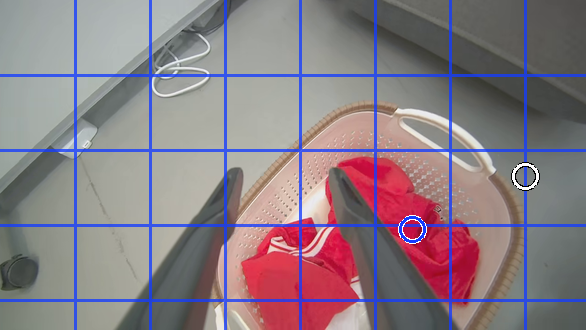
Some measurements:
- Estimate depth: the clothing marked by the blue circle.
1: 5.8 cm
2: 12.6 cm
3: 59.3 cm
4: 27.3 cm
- 4: 27.3 cm
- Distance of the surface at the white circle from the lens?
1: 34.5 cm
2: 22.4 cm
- 1: 34.5 cm
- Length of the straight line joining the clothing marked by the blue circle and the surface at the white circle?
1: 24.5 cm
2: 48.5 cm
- 1: 24.5 cm
